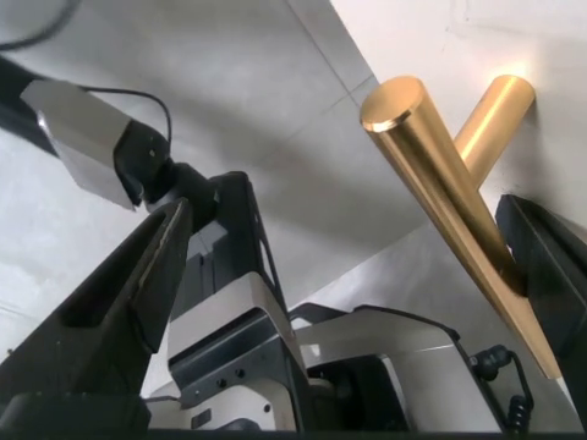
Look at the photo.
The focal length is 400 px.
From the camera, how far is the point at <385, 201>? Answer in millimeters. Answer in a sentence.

Looking through the camera, the point at <385, 201> is about 838 millimeters away.

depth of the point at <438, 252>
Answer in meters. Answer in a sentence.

The estimated depth of the point at <438, 252> from the camera is 0.839 meters.

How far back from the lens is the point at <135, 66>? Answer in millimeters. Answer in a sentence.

The range from the camera to the point at <135, 66> is 607 millimeters.

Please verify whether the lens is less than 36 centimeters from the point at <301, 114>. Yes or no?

no

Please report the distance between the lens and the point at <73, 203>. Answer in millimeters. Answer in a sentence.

Measured from the camera, the point at <73, 203> is 713 millimeters away.

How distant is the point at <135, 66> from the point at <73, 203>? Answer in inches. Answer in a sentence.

The actual distance between the point at <73, 203> and the point at <135, 66> is close to 10.6 inches.

